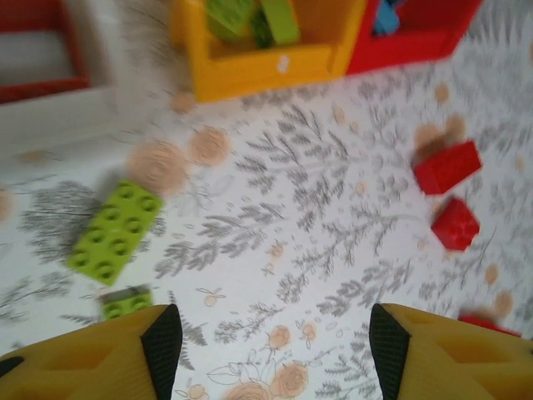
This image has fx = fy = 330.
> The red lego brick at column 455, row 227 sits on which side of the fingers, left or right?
right
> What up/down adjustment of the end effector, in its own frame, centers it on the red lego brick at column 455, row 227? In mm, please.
87 millimeters down
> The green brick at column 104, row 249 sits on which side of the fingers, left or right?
left
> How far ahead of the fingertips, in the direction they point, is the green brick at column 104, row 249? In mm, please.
98 millimeters
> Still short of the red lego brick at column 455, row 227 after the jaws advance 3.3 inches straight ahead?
yep
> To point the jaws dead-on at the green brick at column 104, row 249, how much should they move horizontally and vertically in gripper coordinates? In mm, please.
105 millimeters left, 44 millimeters down
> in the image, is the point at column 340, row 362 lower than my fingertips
yep
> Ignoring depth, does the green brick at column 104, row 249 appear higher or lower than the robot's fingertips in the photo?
higher
